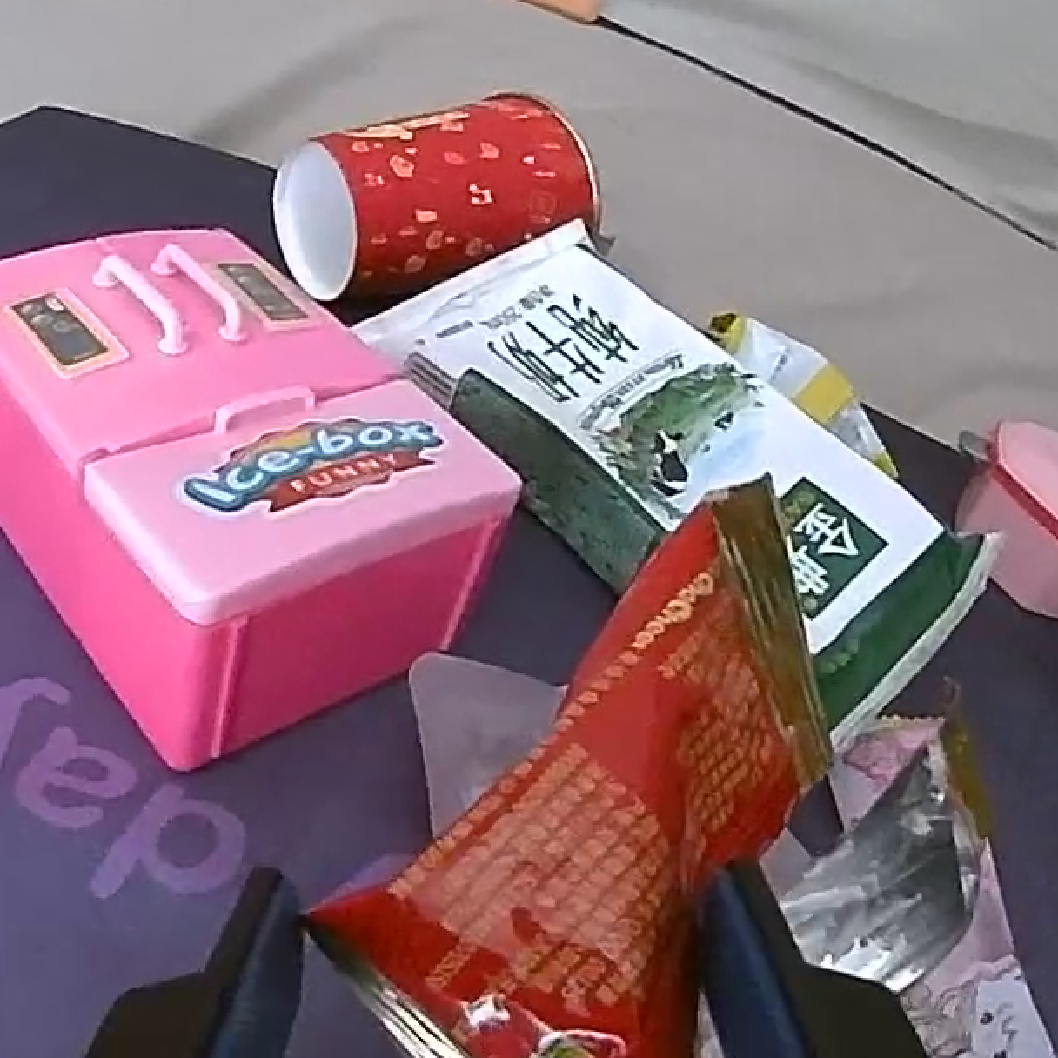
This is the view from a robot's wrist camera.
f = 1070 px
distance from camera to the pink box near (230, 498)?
Approx. 0.169 meters

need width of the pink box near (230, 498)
Approx. 0.079 meters

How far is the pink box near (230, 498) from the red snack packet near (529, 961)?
Approx. 0.095 meters

